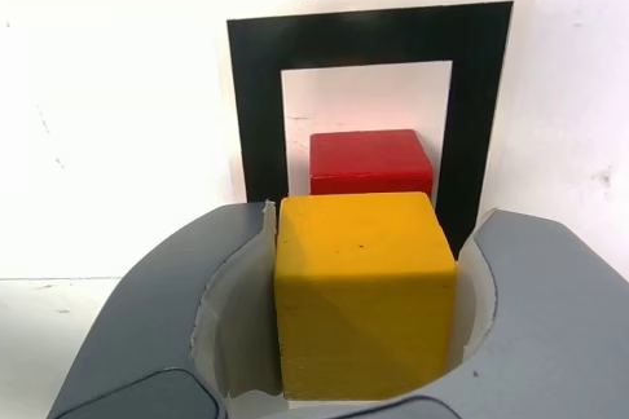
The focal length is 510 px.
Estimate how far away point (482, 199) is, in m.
0.21
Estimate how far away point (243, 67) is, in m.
0.19
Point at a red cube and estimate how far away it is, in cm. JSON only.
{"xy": [385, 161], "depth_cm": 17.1}
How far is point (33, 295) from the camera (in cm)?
25.4
